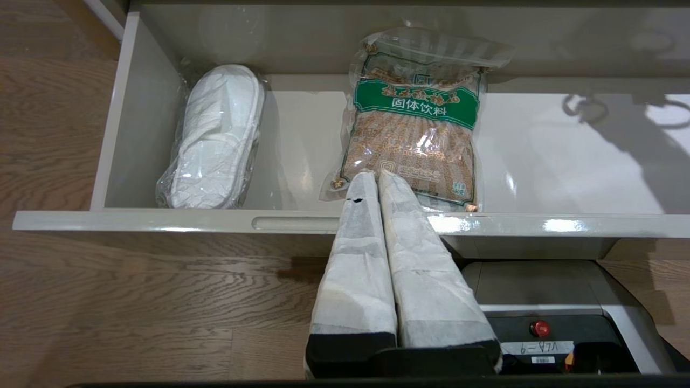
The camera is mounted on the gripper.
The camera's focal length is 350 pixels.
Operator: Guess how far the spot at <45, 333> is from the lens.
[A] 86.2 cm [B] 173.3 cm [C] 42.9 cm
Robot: [A] 86.2 cm
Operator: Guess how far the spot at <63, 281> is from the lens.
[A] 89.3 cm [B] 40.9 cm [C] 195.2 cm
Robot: [A] 89.3 cm
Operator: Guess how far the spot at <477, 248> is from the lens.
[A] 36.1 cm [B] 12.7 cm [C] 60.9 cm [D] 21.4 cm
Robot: [A] 36.1 cm
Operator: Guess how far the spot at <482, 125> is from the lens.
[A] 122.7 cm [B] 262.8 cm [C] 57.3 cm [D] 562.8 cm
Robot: [C] 57.3 cm
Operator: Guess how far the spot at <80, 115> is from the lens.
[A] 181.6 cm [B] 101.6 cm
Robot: [B] 101.6 cm
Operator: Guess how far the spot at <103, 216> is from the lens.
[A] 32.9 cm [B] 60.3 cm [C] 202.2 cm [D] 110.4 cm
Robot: [A] 32.9 cm
